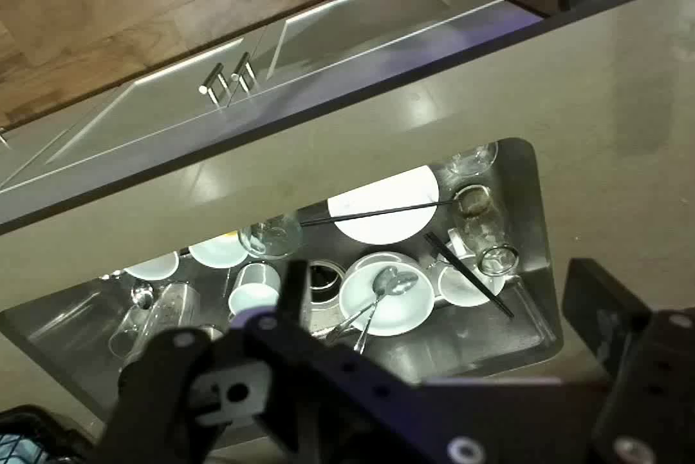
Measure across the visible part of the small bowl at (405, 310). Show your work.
Real span: about 16.7 cm
Edge pixels: (338, 298), (434, 298)
Span in the image = 434 - 338 = 96 px
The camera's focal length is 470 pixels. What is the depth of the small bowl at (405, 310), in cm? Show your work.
Depth = focal length * real span / span in the image = 470 * 16.7 / 96 = 81.8 cm
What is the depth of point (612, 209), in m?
0.581
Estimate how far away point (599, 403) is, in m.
0.092
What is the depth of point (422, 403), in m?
0.080
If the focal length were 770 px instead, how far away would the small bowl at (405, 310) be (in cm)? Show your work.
Depth = focal length * real span / span in the image = 770 * 16.7 / 96 = 133.9 cm
